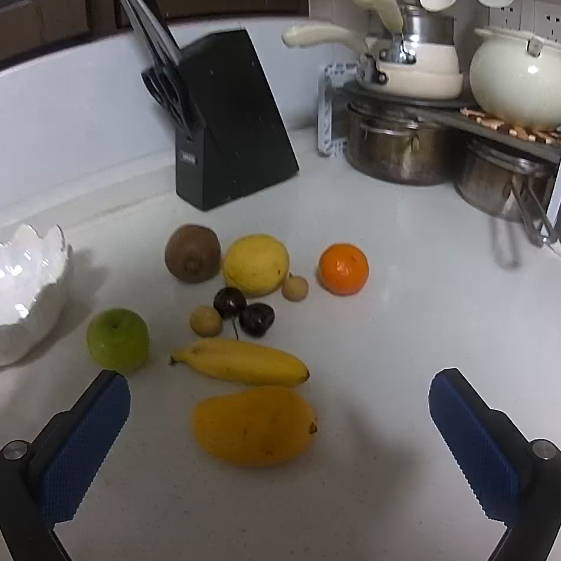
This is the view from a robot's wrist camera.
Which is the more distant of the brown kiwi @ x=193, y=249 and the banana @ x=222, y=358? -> The brown kiwi.
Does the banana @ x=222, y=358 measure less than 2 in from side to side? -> Yes.
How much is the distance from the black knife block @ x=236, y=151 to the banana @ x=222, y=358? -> 11.6 in.
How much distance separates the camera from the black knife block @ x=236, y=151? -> 17.9 in.
